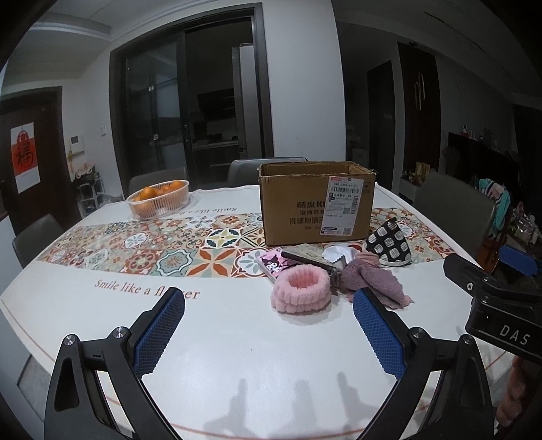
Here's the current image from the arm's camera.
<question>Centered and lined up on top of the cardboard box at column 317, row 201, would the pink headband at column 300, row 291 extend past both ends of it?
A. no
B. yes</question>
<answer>A</answer>
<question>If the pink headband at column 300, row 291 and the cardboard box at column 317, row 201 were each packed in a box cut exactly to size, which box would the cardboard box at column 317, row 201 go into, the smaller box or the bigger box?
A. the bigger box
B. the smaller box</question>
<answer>A</answer>
